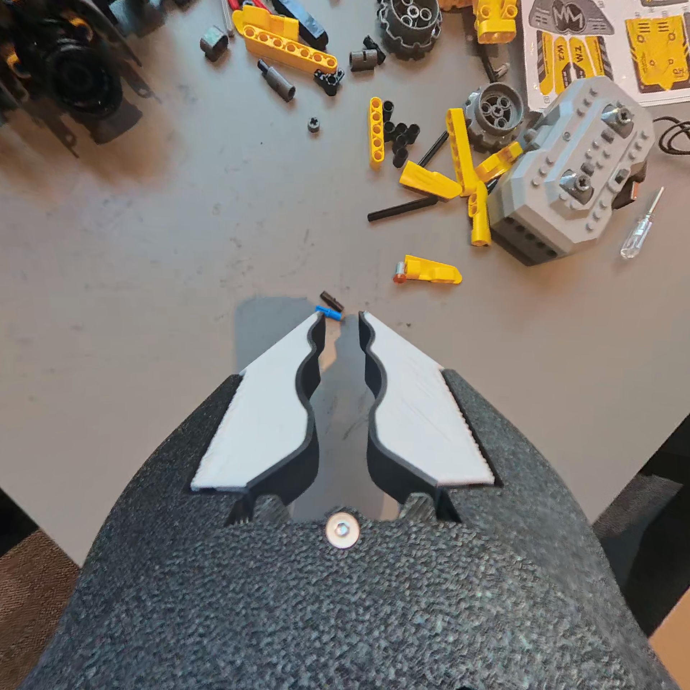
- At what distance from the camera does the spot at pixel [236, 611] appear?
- 1.7 in
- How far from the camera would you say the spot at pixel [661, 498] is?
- 8.5 in
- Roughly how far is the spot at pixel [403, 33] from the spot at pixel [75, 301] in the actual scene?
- 9.7 in
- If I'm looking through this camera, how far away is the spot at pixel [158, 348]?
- 6.4 in
